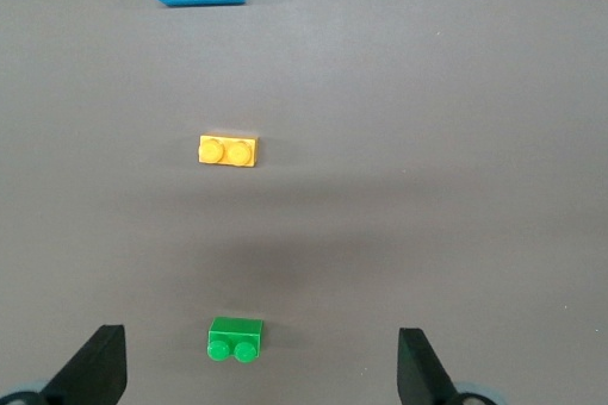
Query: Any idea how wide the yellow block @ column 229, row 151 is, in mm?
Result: Approx. 32 millimeters.
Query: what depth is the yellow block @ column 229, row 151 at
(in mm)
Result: Approx. 519 millimeters.
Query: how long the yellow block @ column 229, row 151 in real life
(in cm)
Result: Approx. 6.5 centimeters.
